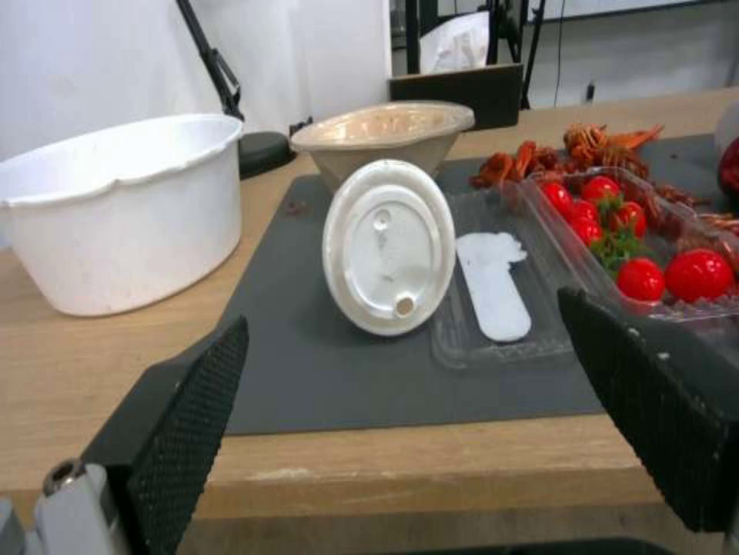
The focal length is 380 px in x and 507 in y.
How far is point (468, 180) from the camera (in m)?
0.474
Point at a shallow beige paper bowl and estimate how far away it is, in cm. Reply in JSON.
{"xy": [358, 147], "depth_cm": 38.4}
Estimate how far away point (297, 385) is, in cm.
24.4
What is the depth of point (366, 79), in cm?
70.3
